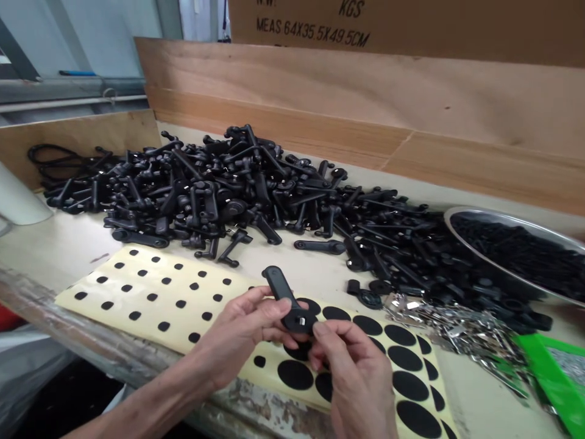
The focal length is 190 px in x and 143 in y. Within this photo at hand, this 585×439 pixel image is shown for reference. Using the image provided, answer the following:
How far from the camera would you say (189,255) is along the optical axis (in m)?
0.31

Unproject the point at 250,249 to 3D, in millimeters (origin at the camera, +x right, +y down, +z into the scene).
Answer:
(-83, 77, 361)

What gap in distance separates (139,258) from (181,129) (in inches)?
21.59

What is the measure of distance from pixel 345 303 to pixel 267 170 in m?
0.35

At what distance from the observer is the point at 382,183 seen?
54.3 cm

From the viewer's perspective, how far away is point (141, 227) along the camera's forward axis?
0.998 feet

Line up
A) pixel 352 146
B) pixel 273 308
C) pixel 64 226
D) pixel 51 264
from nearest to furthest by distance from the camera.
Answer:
pixel 273 308 < pixel 51 264 < pixel 64 226 < pixel 352 146

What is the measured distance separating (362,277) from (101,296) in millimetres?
413

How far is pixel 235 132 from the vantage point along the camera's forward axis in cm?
38.1

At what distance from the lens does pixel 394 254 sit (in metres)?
0.42

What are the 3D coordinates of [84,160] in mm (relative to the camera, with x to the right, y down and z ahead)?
(-537, -208, 387)

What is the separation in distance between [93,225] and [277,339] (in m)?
0.41

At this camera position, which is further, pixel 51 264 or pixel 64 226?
pixel 64 226

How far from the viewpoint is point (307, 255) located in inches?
15.16

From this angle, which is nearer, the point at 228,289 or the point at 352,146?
the point at 228,289

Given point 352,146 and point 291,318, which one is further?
point 352,146

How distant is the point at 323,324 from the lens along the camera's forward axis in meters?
0.22

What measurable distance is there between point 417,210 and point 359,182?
155 mm

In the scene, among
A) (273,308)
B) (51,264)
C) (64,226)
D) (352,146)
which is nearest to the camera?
(273,308)

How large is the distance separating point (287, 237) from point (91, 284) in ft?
1.13

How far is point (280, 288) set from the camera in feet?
0.79

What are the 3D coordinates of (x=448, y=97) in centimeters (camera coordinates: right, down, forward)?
(25.7, -27.8, 39.4)

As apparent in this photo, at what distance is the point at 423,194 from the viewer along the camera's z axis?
1.820 feet
